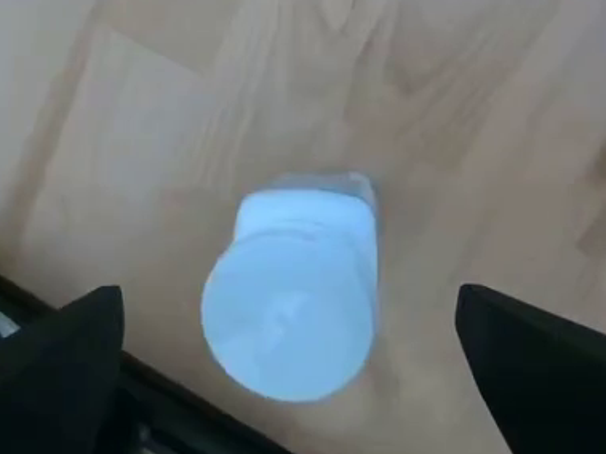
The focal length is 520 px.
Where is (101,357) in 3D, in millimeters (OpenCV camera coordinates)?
(-37, 24, 91)

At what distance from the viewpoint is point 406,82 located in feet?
0.574

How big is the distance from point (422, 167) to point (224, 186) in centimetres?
7.0

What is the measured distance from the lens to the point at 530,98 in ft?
0.563

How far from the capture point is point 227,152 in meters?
0.187

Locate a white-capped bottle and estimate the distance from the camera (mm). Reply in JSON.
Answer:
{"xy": [293, 299], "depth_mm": 111}

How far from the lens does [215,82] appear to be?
0.182 metres

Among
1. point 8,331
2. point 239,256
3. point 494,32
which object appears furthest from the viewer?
point 8,331

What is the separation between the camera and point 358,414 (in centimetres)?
20.3

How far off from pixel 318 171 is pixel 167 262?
6.9 centimetres

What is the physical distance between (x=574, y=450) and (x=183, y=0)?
0.170m

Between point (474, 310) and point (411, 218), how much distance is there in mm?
82

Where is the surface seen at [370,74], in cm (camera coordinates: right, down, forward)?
(2.2, -5.1, 17.6)

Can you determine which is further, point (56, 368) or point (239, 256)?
point (239, 256)

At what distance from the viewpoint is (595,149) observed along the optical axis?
0.567 feet

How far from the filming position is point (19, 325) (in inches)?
7.58

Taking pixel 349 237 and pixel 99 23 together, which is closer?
pixel 349 237

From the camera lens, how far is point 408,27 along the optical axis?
17.1 cm
